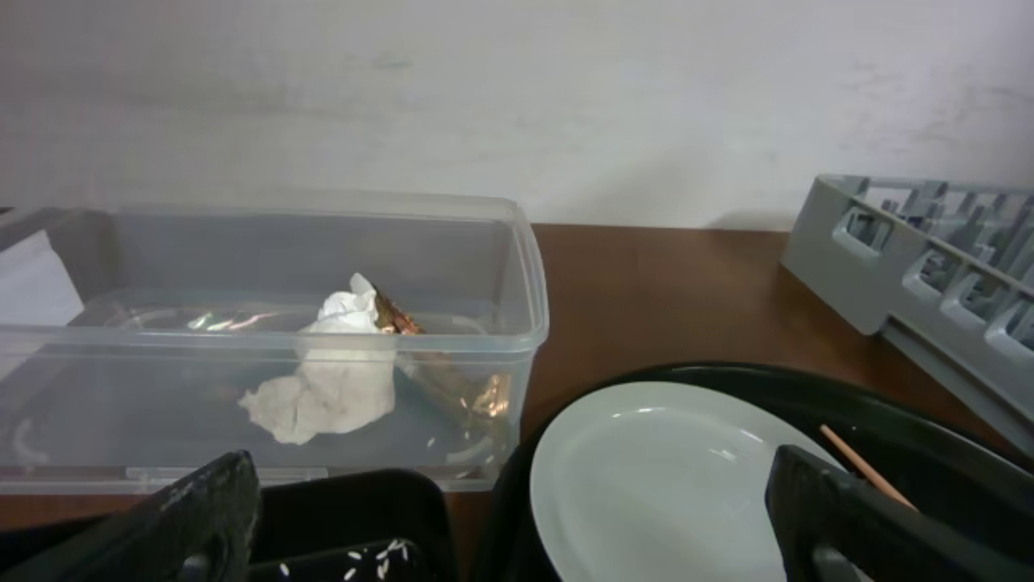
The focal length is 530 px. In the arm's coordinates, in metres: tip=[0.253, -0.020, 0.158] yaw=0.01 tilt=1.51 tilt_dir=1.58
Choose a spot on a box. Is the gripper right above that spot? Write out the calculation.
Box: at (152, 333)
Where the gripper would land: below the picture
Offset right in the picture ≈ -0.156 m
Offset up in the picture ≈ 0.122 m
Picture right, in the arm's axes = (cos(yaw), sin(yaw)) = (cos(0.01), sin(0.01)) = (1.000, 0.010)
Picture up, in the arm's axes = (-sin(yaw), cos(yaw)) = (-0.010, 1.000)
Move = offset right × picture right + offset up × picture up = -0.156 × (1.000, 0.010) + 0.122 × (-0.010, 1.000) = (-0.157, 0.120) m
Goal = tip + move = (0.253, -0.020) + (-0.157, 0.120) = (0.096, 0.100) m
Distance to move = √((-0.157)² + 0.120²) = 0.198 m
Lined up (within 0.02 m)? 0.198 ≥ 0.02, so no
